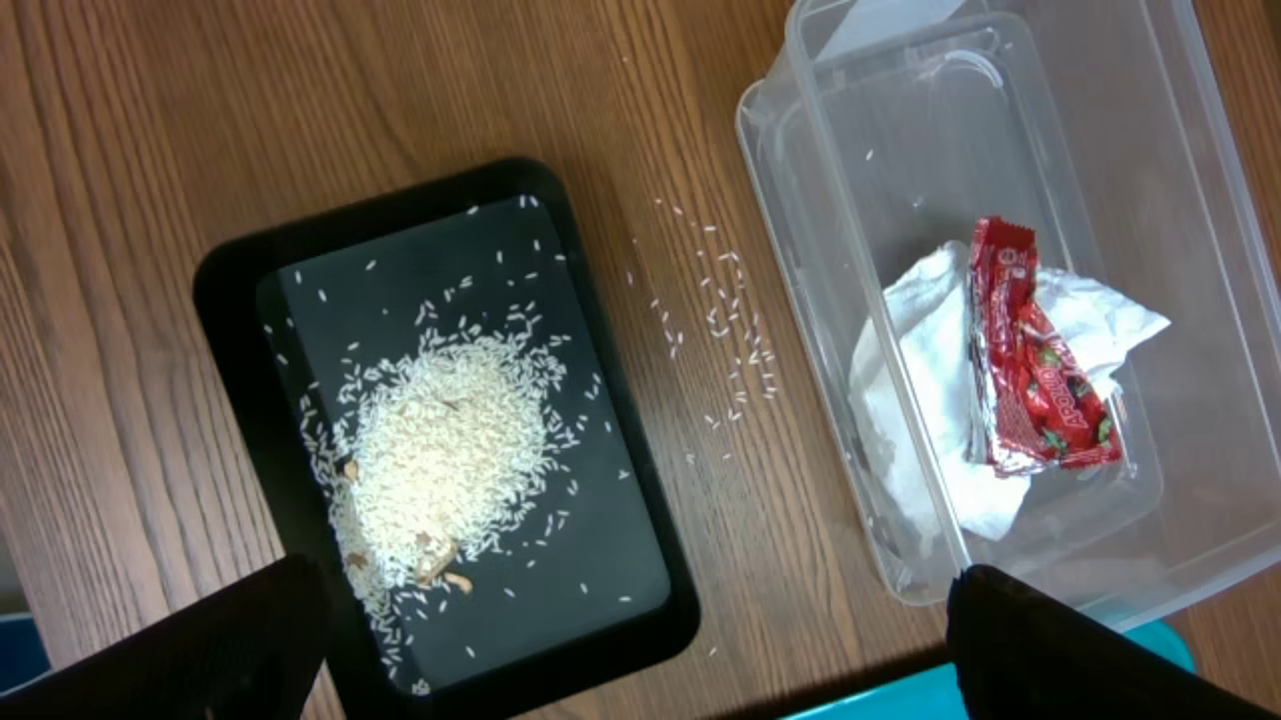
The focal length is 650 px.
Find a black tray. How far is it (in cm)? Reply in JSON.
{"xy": [553, 639], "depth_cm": 36.9}
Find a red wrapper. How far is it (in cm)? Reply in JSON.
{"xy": [1043, 423], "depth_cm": 33.2}
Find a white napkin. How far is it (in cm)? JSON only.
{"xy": [1105, 323], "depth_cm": 34.4}
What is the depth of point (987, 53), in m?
0.386
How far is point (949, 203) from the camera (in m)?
0.386
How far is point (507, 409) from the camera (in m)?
0.361
